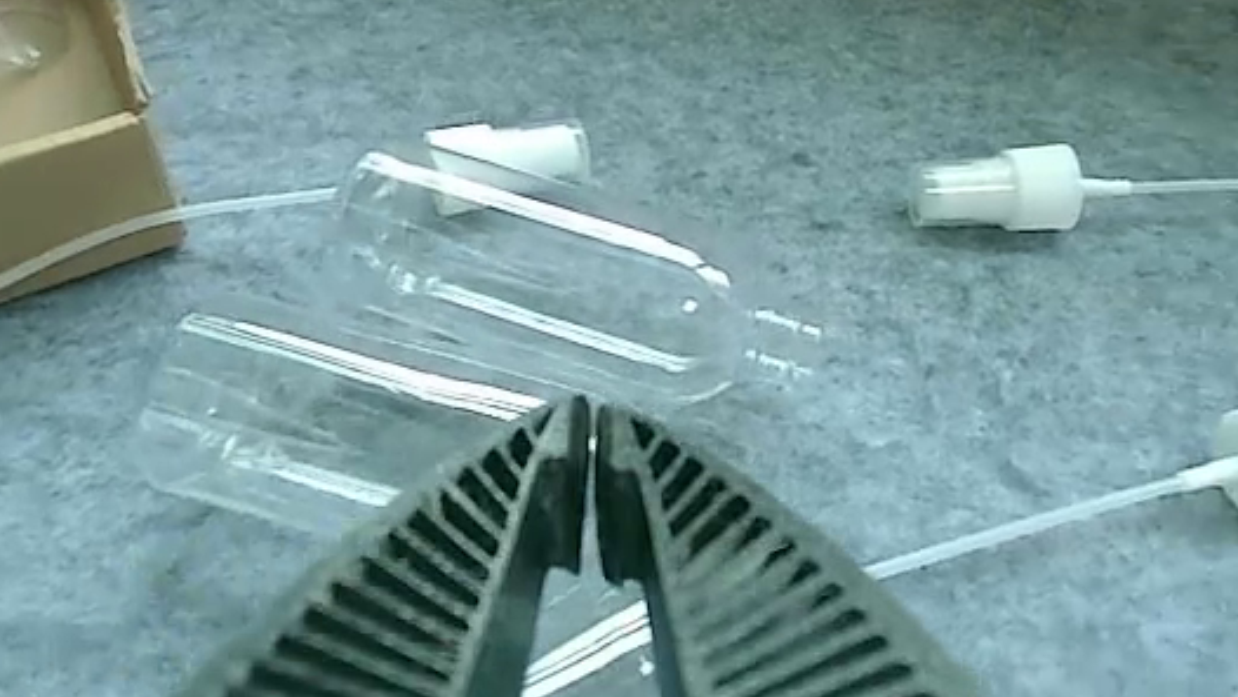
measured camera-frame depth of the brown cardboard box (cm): 22.8
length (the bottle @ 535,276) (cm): 13.0
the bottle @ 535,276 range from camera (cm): 26.6
